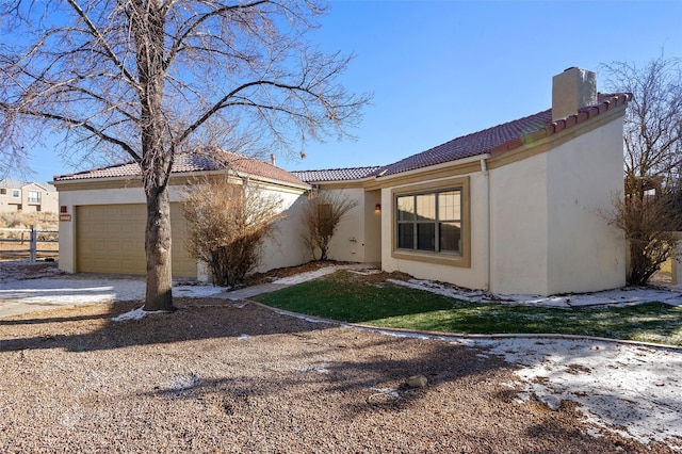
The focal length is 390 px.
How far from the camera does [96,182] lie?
13.3 m

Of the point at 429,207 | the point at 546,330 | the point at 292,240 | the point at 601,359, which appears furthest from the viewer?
the point at 292,240

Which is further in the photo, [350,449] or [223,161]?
[223,161]

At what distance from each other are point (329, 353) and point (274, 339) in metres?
1.06

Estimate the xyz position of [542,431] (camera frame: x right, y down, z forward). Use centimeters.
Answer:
(159, 160, 308)

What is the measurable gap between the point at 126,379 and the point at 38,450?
4.39ft

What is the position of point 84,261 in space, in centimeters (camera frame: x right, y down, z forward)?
(-899, 121, 1373)

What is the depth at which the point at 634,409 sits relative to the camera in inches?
135

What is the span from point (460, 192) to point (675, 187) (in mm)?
7056

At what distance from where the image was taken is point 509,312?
23.3ft

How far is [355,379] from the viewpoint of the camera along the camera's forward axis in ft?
13.6

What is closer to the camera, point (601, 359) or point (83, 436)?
point (83, 436)

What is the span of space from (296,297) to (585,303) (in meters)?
5.94

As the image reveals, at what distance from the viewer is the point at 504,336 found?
18.6ft

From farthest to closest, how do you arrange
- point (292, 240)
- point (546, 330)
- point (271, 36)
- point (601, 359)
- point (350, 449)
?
point (292, 240) → point (271, 36) → point (546, 330) → point (601, 359) → point (350, 449)

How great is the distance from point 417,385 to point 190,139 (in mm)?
5880

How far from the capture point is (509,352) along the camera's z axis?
5027mm

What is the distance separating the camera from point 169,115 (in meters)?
6.56

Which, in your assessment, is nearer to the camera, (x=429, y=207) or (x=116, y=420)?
(x=116, y=420)

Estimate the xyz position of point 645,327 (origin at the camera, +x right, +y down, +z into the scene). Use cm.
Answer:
(465, 154, 599)

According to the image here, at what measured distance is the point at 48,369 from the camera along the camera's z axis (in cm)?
451

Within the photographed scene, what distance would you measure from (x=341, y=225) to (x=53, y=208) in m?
71.6

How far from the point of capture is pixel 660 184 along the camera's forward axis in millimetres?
10516
